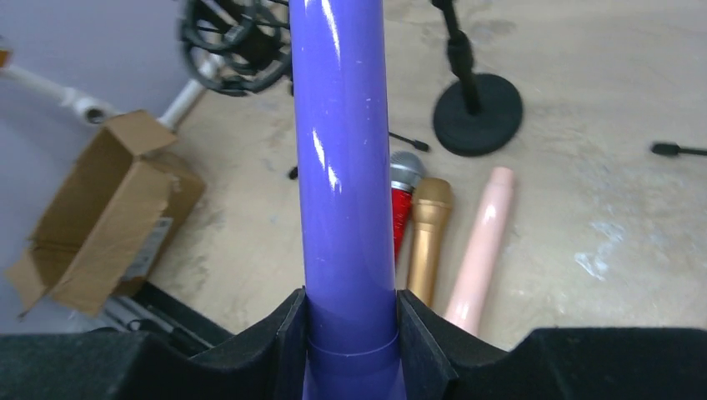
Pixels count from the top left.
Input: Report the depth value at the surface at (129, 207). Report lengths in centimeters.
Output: 52.4 cm
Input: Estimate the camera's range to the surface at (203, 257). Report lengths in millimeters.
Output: 597 mm
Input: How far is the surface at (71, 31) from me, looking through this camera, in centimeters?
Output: 58.5 cm
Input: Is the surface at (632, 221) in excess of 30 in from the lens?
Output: no
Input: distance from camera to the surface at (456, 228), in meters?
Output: 0.433 m
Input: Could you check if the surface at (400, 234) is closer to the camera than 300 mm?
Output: no
